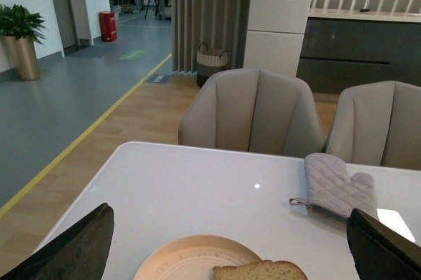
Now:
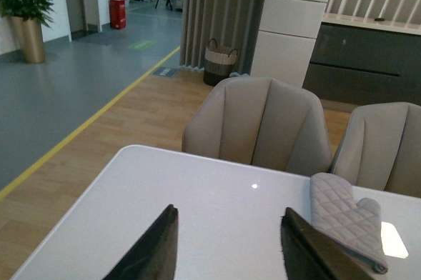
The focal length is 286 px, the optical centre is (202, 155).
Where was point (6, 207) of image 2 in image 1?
[10, 220]
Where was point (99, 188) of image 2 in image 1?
[101, 182]
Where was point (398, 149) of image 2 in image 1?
[389, 127]
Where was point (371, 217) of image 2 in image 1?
[365, 189]
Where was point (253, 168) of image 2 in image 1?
[249, 154]
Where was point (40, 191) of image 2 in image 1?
[43, 202]
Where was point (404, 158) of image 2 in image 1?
[396, 135]
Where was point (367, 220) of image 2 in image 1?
[361, 191]
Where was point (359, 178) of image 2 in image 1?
[354, 157]
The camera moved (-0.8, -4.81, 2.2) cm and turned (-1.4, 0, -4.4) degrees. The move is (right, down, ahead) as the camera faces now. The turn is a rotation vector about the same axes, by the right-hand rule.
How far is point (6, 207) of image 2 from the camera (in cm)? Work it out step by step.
In image 1: (10, 220)
Lens distortion: small
Corrected for the turn = (10, 220) rotated by (1.4, 0, 4.4) degrees = (7, 198)
Shift in y = 198 − 207 = -9 px, too small to triangulate
Estimated depth ≈ 152.6 cm
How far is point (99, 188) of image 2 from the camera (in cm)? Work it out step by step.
In image 1: (101, 182)
Lens distortion: small
Corrected for the turn = (101, 182) rotated by (1.4, 0, 4.4) degrees = (100, 167)
Shift in y = 167 − 188 = -21 px
Pixels from centre = 167 − 155 = 12 px
Depth = (focal length × move down − pixels from centre × move ahead) / shift = (286 × (-4.81) − 12 × 2.2) / (-21) = (-1375.66 − 26.4) / (-21) = -1402.06 / (-21) = 66.8 cm
